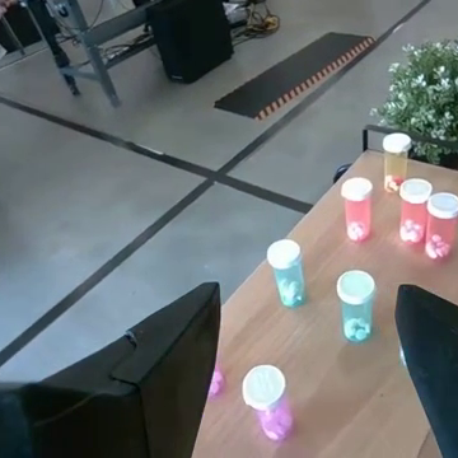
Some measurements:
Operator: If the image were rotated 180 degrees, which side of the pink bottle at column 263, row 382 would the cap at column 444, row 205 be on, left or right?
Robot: Left.
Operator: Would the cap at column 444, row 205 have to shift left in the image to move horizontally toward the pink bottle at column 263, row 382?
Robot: Yes.
